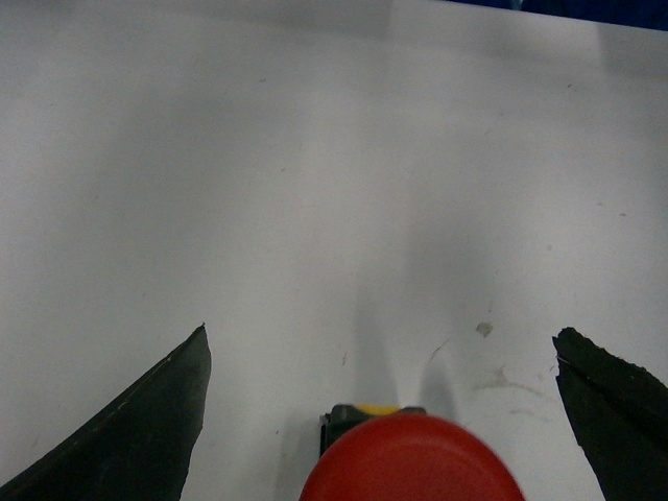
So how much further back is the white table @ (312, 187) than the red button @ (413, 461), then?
10.4 centimetres

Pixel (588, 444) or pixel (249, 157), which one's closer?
pixel (588, 444)

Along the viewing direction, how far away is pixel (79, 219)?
16.0 centimetres

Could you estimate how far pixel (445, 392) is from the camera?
14.0 centimetres

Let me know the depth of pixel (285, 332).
14.6 centimetres

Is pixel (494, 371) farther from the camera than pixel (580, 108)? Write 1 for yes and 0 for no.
0

